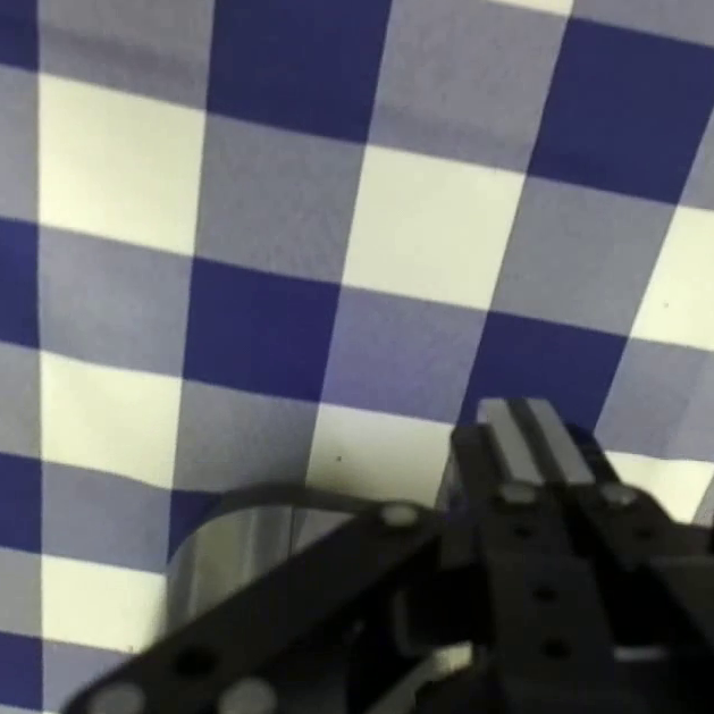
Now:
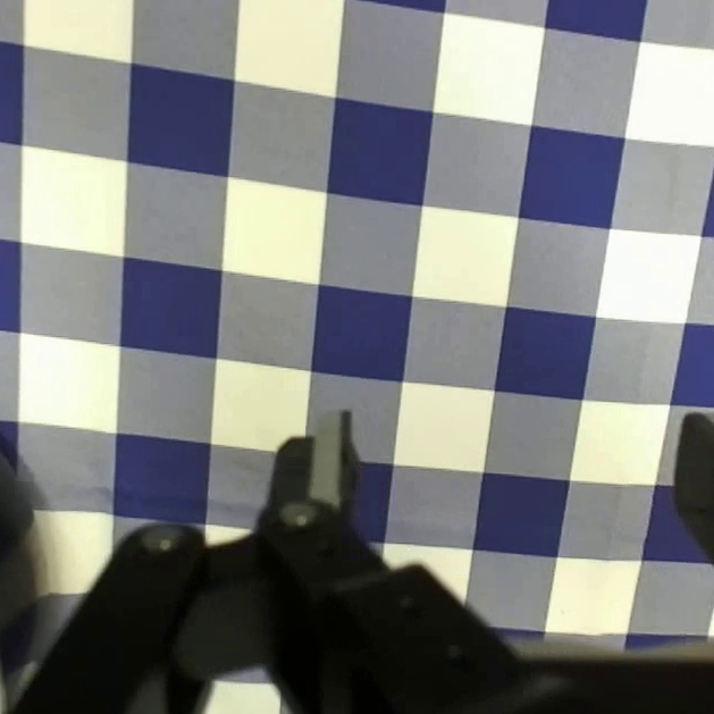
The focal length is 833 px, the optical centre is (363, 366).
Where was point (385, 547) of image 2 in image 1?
[364, 154]
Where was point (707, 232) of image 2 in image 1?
out of view
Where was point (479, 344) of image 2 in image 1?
out of view
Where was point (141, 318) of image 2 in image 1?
out of view
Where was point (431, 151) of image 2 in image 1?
out of view
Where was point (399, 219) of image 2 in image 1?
out of view
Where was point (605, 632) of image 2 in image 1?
out of view
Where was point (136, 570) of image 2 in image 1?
on the gripper
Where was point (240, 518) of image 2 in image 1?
[99, 65]
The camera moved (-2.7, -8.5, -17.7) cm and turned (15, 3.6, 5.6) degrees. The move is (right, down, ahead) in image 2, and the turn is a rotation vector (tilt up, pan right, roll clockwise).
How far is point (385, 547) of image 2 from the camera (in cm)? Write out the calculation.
Match in image 1: (364, 154)
Lens distortion: small
Without the rotation = (364, 154) rotated by (-15, -3.6, -5.6) degrees = (303, 379)
Shift in y = 379 - 547 = -168 px
Pixels from centre = 379 - 366 = 13 px
Depth = (focal length * move down - pixels from centre * move ahead) / shift = (833 * (-8.5) - 13 * (-17.7)) / (-168) = (-7080.5 - (-230.1)) / (-168) = -6850.4 / (-168) = 40.8 cm
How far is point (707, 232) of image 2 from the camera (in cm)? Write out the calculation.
Match in image 1: out of view, so can't triangulate
Depth by eye: about 38.3 cm
